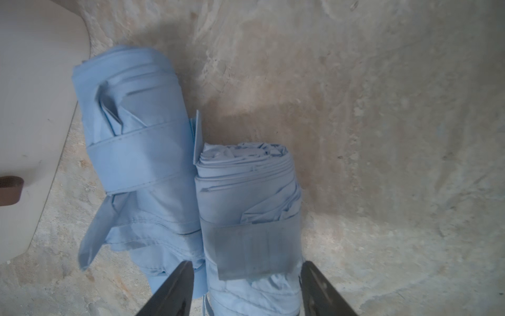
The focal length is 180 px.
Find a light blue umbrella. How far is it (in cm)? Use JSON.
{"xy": [139, 129], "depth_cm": 9.9}
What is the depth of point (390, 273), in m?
0.124
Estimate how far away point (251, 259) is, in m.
0.095
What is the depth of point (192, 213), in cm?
11.0
